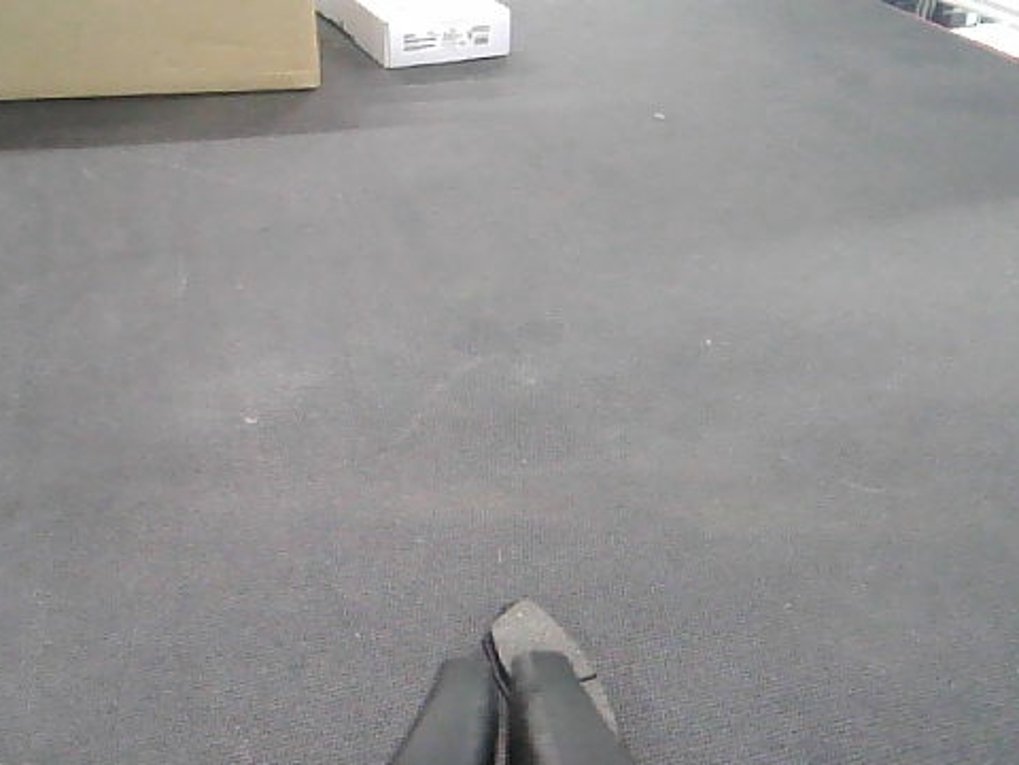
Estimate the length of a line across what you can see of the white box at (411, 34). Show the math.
Actual size ≈ 17.0 cm
Edge pixels: (349, 34), (508, 34)
Apparent size = 508 - 349 = 159 px
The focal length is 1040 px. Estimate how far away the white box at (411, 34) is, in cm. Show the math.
Distance from the camera = focal length * actual size / apparent size = 1040 * 17.0 / 159 = 111.2 cm
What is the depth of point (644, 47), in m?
1.161
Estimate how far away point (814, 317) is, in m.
0.672
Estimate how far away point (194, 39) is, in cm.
95.3
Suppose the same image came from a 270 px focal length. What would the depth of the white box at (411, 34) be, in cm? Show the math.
Distance from the camera = focal length * actual size / apparent size = 270 * 17.0 / 159 = 28.9 cm
